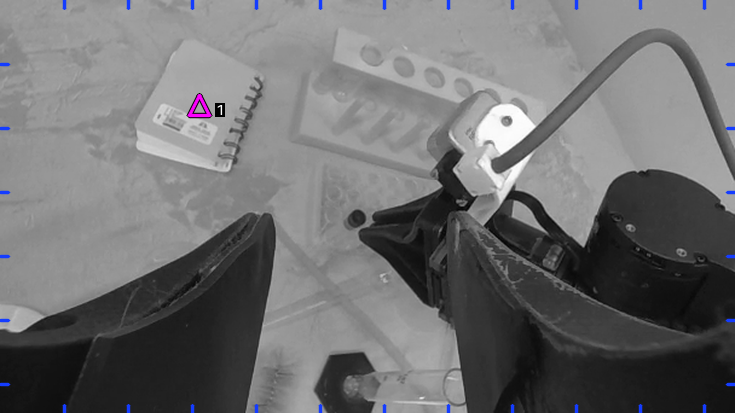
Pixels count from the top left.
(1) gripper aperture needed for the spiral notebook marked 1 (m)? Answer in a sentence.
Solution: The true width of the spiral notebook marked 1 is 0.084 metres.
